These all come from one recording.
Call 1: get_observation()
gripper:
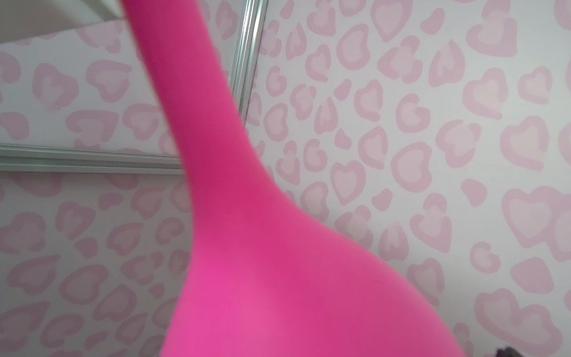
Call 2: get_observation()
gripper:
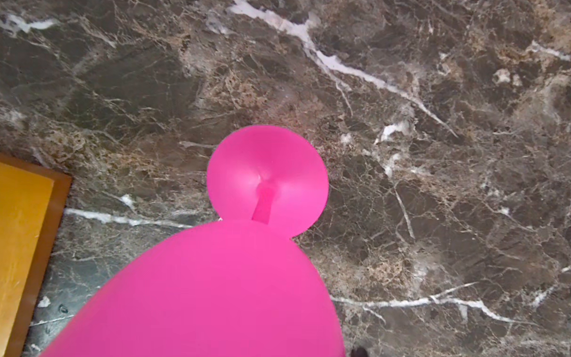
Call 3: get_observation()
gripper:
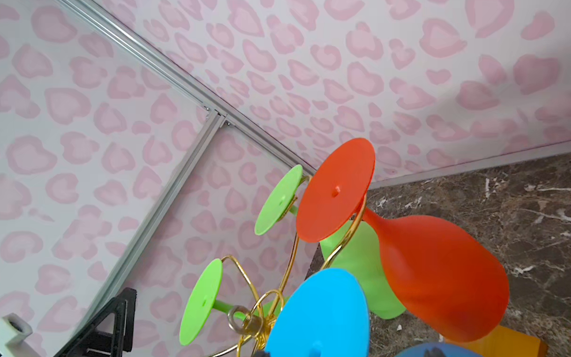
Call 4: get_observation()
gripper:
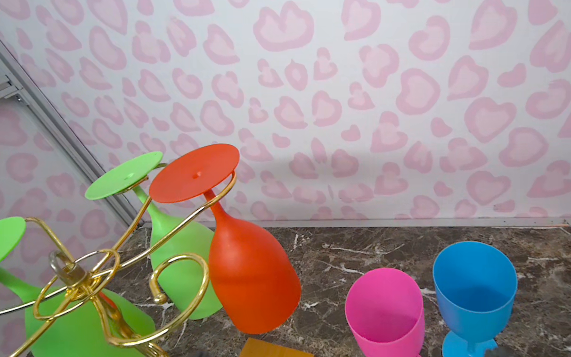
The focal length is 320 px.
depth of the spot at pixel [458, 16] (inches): 16
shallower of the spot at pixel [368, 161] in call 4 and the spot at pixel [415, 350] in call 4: spot at pixel [415, 350] in call 4
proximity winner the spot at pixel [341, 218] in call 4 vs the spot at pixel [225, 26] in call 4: spot at pixel [225, 26] in call 4
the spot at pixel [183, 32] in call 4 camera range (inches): 23
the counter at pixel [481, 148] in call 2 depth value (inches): 10
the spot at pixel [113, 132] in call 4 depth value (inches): 31
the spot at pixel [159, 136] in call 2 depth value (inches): 10
